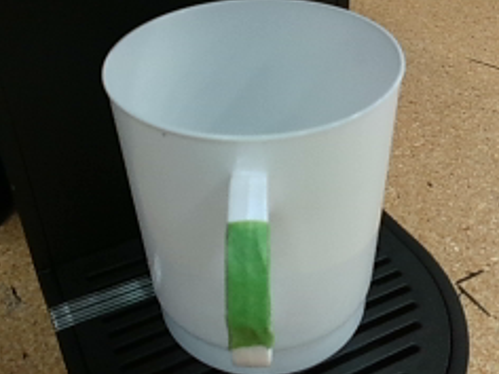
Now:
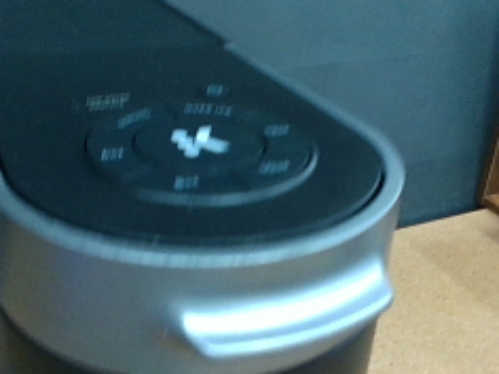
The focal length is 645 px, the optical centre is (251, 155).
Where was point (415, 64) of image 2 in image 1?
out of view
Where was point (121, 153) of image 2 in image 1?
out of view
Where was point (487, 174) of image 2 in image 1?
out of view
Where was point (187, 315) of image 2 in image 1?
out of view
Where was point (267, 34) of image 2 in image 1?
out of view
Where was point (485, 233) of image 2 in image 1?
out of view
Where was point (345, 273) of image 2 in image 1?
out of view
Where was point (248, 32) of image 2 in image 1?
out of view
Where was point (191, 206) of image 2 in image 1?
out of view
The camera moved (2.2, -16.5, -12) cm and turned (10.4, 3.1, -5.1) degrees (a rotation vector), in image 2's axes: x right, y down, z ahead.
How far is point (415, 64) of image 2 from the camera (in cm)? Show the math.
Same point in image 1: out of view, so can't triangulate
Depth by eye: about 74.2 cm
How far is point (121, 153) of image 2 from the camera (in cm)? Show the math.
Same point in image 1: out of view, so can't triangulate
Depth by eye: about 18.1 cm
